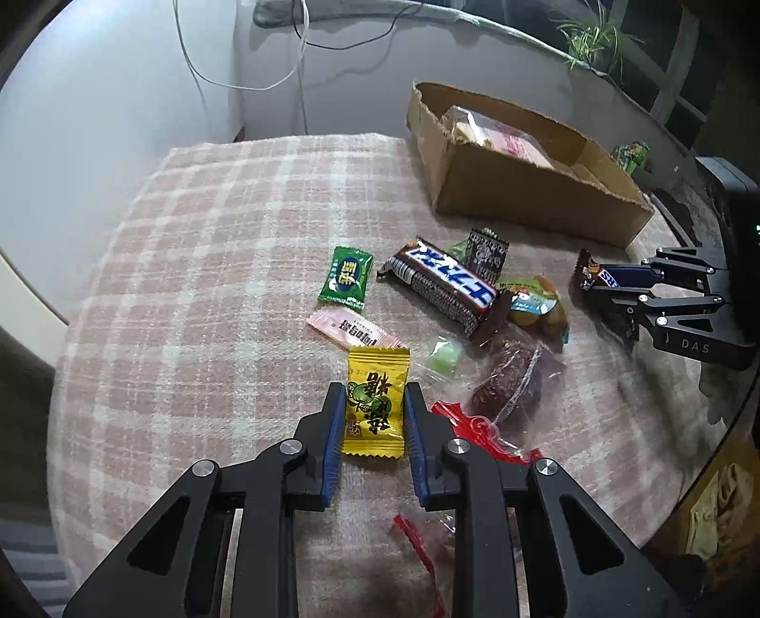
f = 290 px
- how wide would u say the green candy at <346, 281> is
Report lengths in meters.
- 0.023m
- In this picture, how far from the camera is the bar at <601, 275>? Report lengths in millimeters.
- 167mm
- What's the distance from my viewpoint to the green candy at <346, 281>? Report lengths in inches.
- 6.5in
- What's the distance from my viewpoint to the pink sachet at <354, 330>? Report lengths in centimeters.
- 14.7cm
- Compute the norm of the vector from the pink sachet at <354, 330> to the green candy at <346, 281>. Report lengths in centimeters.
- 3.2cm
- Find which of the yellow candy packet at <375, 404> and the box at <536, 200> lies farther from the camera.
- the box
